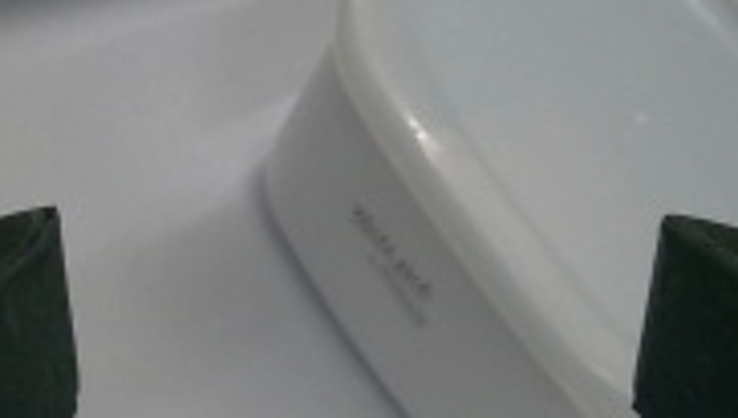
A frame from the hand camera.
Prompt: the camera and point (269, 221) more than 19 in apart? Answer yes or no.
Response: no

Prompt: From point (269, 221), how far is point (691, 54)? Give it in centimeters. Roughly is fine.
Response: 11 cm

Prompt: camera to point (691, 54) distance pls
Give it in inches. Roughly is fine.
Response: 9 in

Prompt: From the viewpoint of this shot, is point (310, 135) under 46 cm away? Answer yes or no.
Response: yes

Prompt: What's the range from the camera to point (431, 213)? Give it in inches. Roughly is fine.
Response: 7 in

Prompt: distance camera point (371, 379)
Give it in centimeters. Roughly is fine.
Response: 21 cm

